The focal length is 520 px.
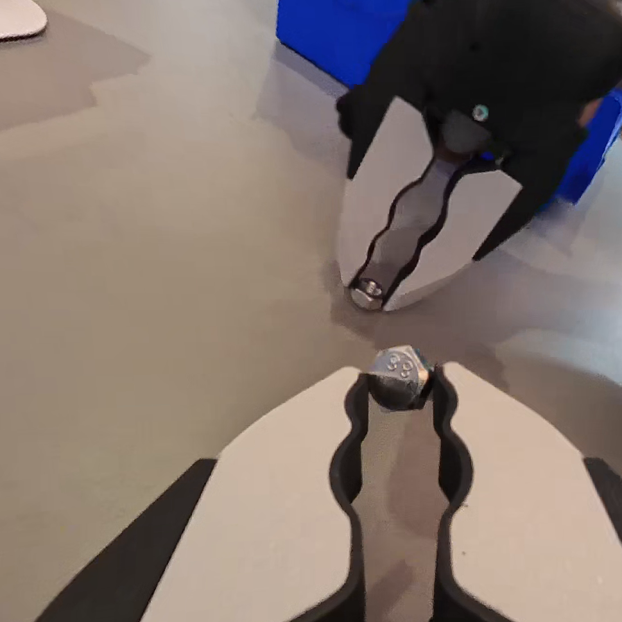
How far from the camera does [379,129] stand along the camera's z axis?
0.794 ft

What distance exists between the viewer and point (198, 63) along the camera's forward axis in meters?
0.425

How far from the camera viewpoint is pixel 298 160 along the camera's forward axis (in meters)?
0.378

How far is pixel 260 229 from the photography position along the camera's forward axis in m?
0.317

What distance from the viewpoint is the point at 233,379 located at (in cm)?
23.9

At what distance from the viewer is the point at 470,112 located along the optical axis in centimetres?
22.6

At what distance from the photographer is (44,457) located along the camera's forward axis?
0.196 meters

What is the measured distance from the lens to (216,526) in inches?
3.12

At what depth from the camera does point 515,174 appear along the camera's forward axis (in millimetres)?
233
